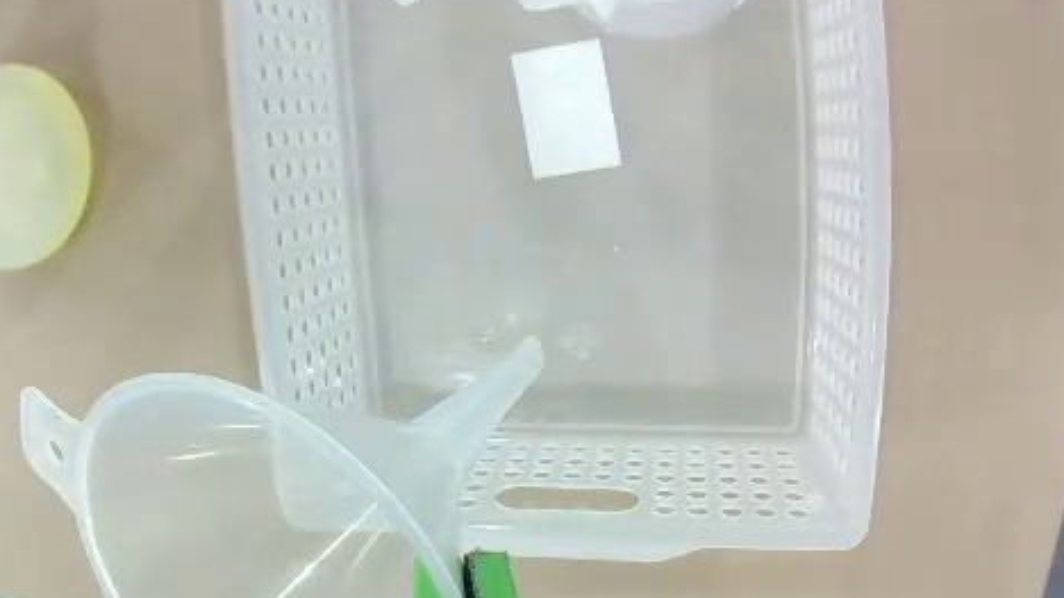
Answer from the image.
### Verify: width of the small white square > 9 centimetres? Write 1 for yes and 0 for no.
0

### Let me know the depth of the white perforated plastic basket. In cm, please. Roughly is fine. Spell it out.
thirty-two centimetres

### Find the distance between the small white square and the camera. In cm, please. Roughly is fine. Spell it out.
thirty-one centimetres

